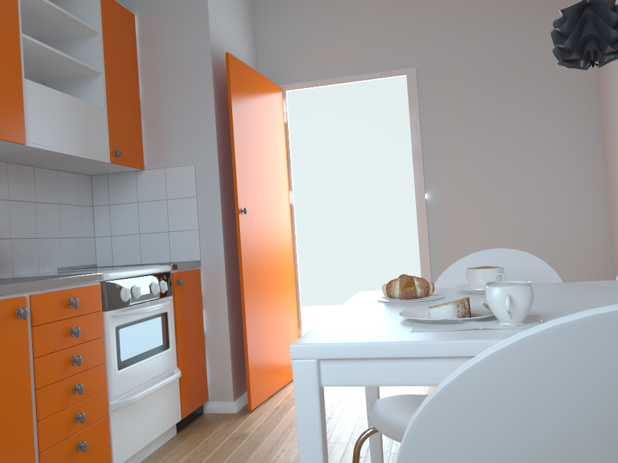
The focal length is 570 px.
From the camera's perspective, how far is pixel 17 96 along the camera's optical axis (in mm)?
2320

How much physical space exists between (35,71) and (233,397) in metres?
2.02

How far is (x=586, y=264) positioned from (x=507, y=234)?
51 centimetres

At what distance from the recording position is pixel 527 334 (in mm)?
466

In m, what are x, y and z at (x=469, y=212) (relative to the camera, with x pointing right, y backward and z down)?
(1.06, -3.81, -0.12)

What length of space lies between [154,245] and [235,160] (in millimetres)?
694

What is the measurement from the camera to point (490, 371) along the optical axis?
0.48 meters

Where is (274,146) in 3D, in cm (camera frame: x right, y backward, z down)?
(-23, -381, -57)

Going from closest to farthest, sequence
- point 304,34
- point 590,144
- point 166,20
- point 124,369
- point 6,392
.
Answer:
point 6,392 → point 124,369 → point 166,20 → point 590,144 → point 304,34

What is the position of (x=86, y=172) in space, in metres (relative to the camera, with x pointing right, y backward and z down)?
(-1.28, -3.25, -0.34)

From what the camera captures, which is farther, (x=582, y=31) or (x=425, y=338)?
(x=582, y=31)

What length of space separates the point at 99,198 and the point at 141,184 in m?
0.29

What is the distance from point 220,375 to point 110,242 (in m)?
1.02

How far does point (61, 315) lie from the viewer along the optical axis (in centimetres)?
202

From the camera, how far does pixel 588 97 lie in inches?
144

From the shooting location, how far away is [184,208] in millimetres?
3264

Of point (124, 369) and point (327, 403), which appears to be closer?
point (124, 369)

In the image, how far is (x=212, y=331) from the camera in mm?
3231

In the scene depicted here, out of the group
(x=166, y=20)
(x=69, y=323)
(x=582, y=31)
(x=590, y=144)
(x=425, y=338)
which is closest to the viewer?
(x=425, y=338)

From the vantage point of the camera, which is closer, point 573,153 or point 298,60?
point 573,153

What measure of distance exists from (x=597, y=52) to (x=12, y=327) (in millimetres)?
1810

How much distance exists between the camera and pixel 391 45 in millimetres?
3922

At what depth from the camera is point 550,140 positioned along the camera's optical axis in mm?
3699
